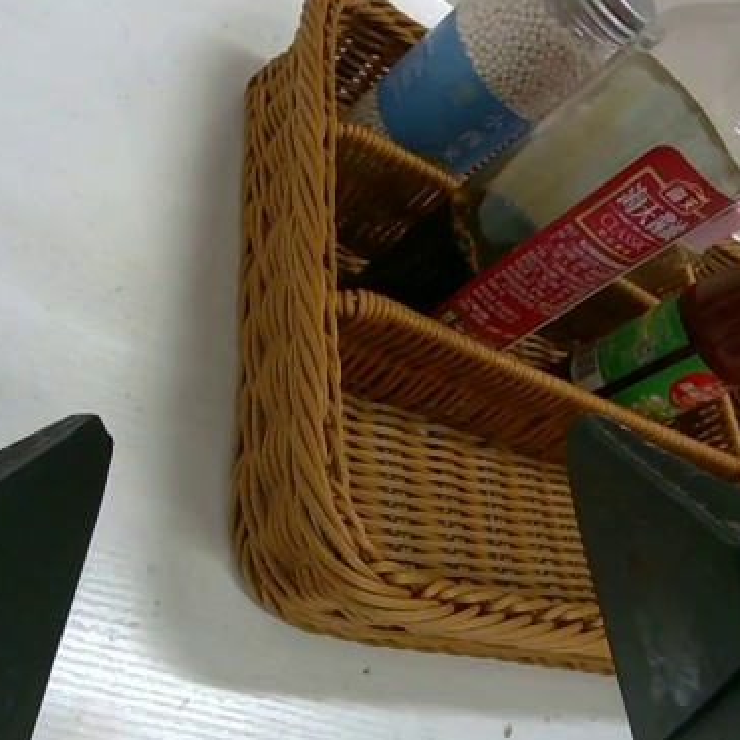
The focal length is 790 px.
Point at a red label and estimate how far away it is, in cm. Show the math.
Position in the image: (626, 222)
Opposite edges: (458, 327), (697, 173)
Apparent size = sqrt((697 - 458)**2 + (327 - 173)**2) = 284 px
Actual size ~ 10.0 cm
Distance from the camera = focal length * actual size / apparent size = 790 * 10.0 / 284 = 27.8 cm
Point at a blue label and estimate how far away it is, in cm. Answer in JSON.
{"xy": [442, 113], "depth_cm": 33.2}
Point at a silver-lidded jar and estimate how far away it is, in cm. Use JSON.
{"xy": [567, 1], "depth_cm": 29.1}
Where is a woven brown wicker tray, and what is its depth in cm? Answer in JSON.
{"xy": [406, 515], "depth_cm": 30.9}
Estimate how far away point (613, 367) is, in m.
0.386
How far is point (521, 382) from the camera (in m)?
0.315
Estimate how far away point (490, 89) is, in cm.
31.9
